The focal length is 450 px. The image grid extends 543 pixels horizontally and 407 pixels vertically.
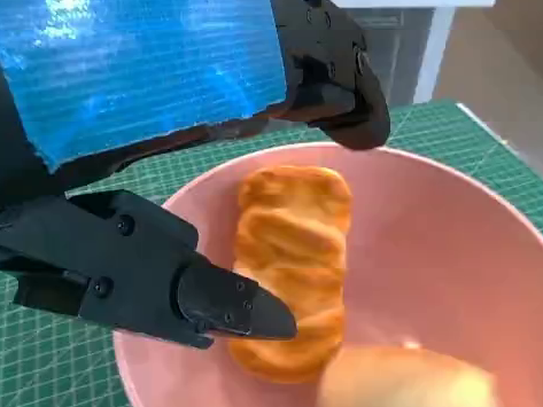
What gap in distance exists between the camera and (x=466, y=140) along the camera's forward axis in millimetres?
439

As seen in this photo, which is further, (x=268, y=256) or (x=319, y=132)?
(x=319, y=132)

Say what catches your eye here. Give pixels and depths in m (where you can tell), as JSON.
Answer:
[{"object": "pink bowl", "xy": [472, 253]}, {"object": "orange braided bread", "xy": [291, 265], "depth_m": 0.201}]

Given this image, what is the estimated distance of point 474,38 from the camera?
212.4 centimetres

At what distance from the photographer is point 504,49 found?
6.729 ft

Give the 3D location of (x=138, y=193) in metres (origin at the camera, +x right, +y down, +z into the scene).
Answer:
(-0.111, -0.008, 0.385)

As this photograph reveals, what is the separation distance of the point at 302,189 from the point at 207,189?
4.8 cm

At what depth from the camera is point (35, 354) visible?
271 mm

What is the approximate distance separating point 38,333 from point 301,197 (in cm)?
19.4

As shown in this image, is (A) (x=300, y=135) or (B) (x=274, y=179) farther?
(A) (x=300, y=135)

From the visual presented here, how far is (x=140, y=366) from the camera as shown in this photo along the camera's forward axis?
0.563ft

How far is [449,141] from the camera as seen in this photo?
1.433 feet

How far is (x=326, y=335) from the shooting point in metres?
0.20

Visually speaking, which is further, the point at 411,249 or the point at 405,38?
the point at 405,38

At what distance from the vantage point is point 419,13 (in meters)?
1.19

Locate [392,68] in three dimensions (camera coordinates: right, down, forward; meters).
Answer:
(0.357, -0.399, 1.337)

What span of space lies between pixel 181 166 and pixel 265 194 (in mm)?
215

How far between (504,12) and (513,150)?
2.39m
